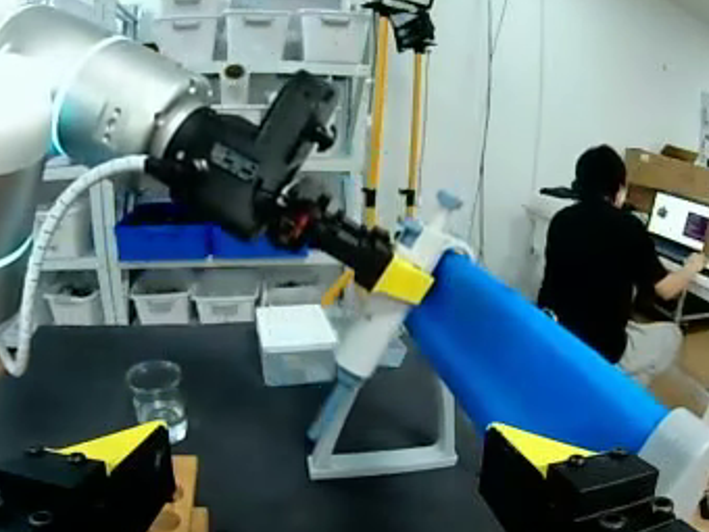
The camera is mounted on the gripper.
Taking depth into account, what's the distance between the surface at [386, 282] and the surface at [413, 305]? Answer: ~42 mm.
Taking depth into account, what's the distance between the surface at [328, 101] and the surface at [267, 278]? Answer: ~2054 mm.
Taking depth into account, what's the distance between the surface at [426, 211] and the surface at [587, 412]? Answer: ~2491 mm.
